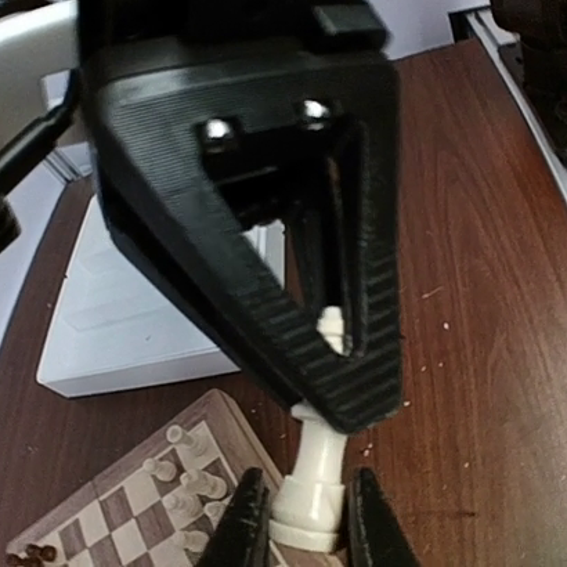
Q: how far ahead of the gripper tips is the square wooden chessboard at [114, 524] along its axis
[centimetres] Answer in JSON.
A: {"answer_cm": 12.1}
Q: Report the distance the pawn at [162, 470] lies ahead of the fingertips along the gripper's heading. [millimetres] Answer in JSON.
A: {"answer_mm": 149}
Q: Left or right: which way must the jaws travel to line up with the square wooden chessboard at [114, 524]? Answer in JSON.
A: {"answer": "left"}
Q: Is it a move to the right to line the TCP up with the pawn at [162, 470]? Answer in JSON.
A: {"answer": false}
